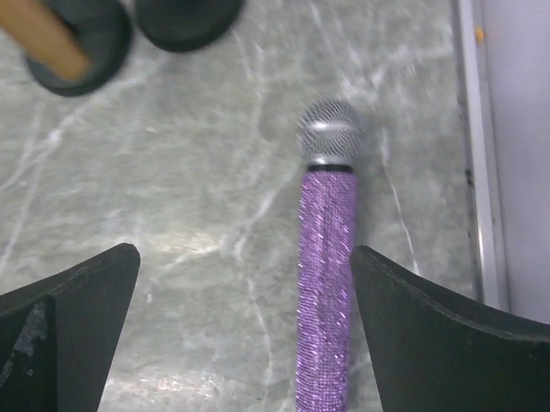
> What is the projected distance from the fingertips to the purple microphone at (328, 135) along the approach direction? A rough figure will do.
The approach-axis offset between the TCP and the purple microphone at (328, 135) is 5 in.
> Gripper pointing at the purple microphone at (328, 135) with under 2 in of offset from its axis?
no
